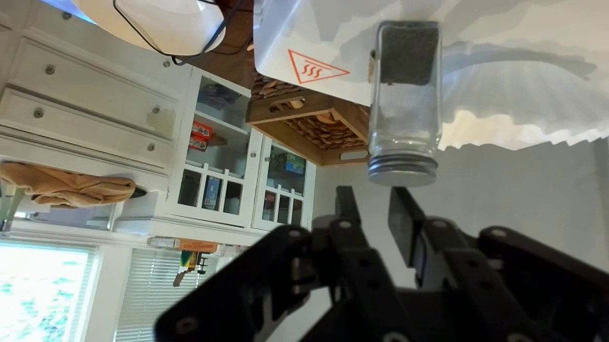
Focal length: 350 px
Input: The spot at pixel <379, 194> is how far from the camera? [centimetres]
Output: 213.9 centimetres.
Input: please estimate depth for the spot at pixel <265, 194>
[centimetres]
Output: I'd estimate 217.2 centimetres.
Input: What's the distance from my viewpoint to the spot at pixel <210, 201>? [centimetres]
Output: I'd estimate 189.5 centimetres.
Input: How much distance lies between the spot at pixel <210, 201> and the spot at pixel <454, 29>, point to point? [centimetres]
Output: Roughly 179.1 centimetres.
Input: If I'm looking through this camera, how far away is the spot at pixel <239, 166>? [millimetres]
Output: 2066 millimetres.
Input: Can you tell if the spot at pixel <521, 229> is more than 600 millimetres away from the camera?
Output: yes
